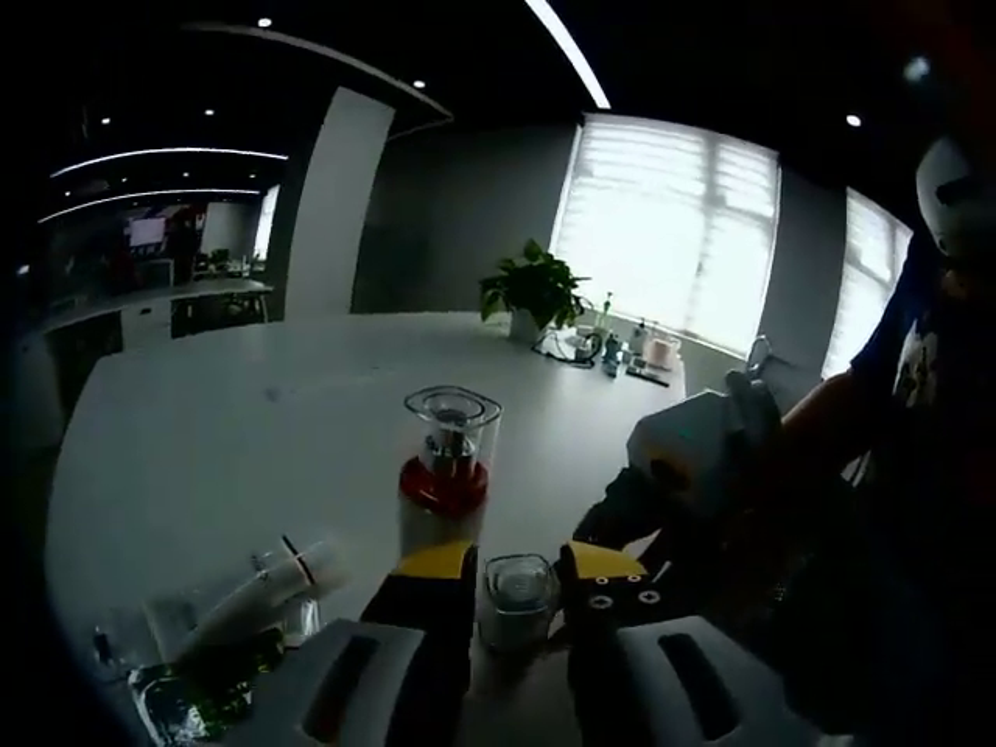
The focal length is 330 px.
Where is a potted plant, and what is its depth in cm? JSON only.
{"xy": [534, 287], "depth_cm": 108.3}
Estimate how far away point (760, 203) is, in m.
1.543
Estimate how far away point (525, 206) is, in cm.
235.8
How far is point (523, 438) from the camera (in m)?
0.490
